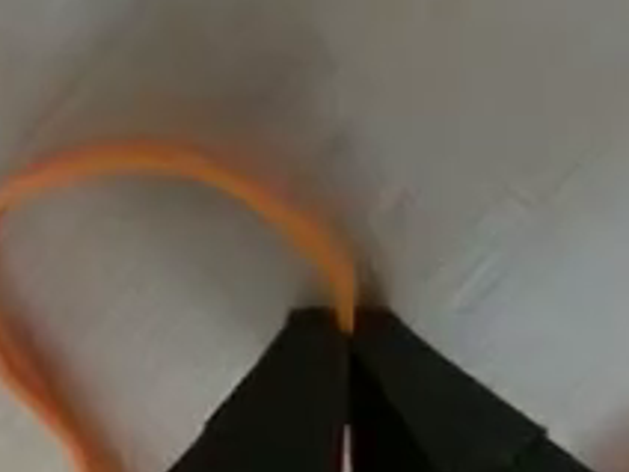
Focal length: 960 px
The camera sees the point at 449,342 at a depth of 9.0 cm.
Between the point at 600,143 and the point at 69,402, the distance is 5.4 cm.
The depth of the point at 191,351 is 9.0 cm.
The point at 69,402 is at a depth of 9.3 cm.
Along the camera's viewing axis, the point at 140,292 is 8.7 cm out.
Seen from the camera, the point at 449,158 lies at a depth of 8.0 cm.
